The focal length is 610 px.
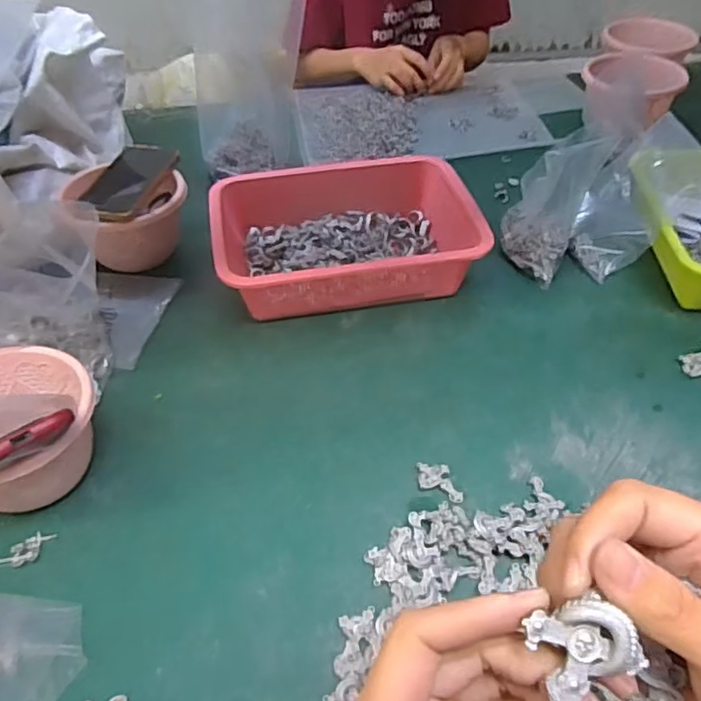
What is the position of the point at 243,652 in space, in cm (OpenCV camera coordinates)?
(-8.0, 22.5, 43.2)

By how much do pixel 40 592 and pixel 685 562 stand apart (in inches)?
18.35

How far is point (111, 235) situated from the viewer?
0.730 metres

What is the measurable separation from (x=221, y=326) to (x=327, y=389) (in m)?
0.161

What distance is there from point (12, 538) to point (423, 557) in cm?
35.0

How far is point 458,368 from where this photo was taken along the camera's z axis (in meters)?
0.627

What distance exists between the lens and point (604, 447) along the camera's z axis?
57.0 cm

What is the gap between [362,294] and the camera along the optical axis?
739mm

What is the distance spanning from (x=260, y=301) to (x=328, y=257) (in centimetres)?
12.2

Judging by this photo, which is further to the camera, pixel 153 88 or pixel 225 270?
pixel 153 88

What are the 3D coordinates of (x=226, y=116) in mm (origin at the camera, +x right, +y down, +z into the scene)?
(-171, -313, 876)

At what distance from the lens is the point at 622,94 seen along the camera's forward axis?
883 mm

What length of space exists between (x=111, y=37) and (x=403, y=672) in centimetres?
208.4

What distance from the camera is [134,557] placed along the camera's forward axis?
1.626ft

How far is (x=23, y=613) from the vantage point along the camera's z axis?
0.446m

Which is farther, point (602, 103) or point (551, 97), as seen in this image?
point (551, 97)

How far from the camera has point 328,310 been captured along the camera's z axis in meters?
0.735

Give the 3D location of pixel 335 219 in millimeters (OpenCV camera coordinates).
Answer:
(-20, -165, 823)

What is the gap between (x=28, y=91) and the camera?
753mm

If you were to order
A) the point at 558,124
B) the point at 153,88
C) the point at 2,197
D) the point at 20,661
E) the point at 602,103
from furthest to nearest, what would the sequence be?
the point at 153,88 > the point at 558,124 > the point at 602,103 > the point at 2,197 > the point at 20,661

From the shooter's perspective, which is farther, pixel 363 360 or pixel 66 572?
pixel 363 360

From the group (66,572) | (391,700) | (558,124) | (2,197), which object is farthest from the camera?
(558,124)

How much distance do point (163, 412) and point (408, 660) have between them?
485mm
